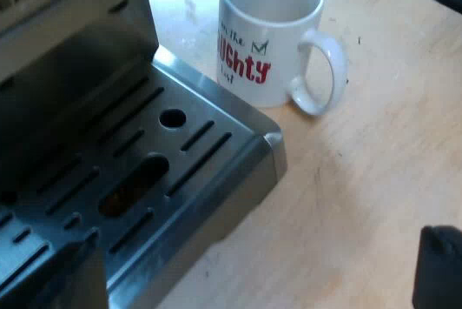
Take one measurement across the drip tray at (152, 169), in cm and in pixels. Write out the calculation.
True span ≈ 13.2 cm
Edges: (33, 139), (177, 280)
Apparent span = sqrt((177 - 33)^2 + (280 - 139)^2) = 202 px
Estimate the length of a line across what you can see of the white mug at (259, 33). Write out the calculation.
True span ≈ 8.9 cm
Edges: (219, 32), (331, 37)
Apparent span = sqrt((331 - 219)^2 + (37 - 32)^2) = 112 px
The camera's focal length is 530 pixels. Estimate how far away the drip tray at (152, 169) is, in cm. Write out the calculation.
Depth = focal length * true span / apparent span = 530 * 13.2 / 202 = 34.6 cm
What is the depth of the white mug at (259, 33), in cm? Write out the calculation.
Depth = focal length * true span / apparent span = 530 * 8.9 / 112 = 42.1 cm
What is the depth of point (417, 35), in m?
0.532
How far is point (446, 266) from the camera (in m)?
0.104
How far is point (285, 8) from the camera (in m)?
0.452
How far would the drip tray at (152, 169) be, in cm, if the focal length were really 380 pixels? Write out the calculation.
Depth = focal length * true span / apparent span = 380 * 13.2 / 202 = 24.8 cm
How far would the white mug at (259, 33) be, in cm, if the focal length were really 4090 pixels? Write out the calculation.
Depth = focal length * true span / apparent span = 4090 * 8.9 / 112 = 325.0 cm
